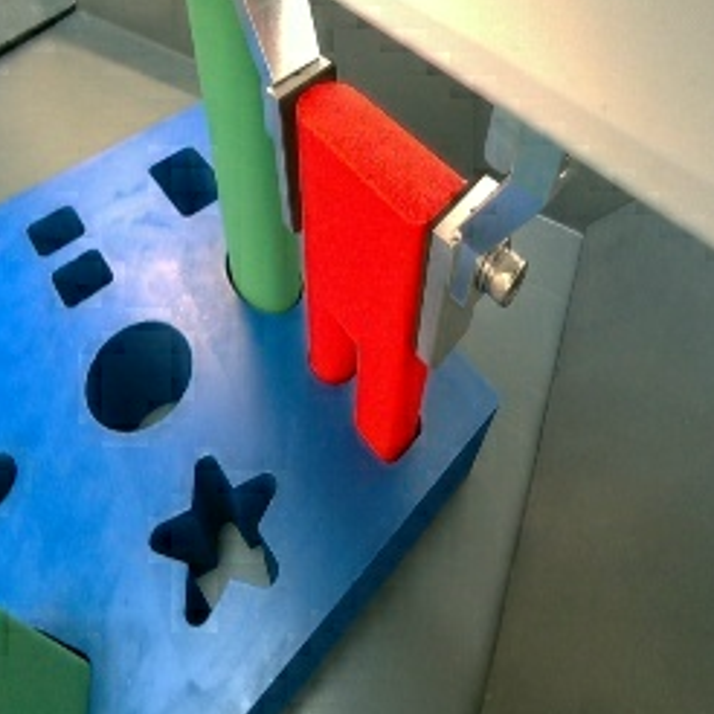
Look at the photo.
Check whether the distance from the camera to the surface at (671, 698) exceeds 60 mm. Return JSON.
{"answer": true}

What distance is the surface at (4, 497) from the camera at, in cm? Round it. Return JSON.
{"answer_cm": 17}

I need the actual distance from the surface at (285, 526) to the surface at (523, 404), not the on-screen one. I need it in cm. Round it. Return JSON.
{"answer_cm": 15}

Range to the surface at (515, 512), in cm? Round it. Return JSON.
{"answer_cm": 22}

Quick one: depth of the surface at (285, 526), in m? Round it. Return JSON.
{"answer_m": 0.16}

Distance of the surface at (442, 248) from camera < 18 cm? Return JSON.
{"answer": true}

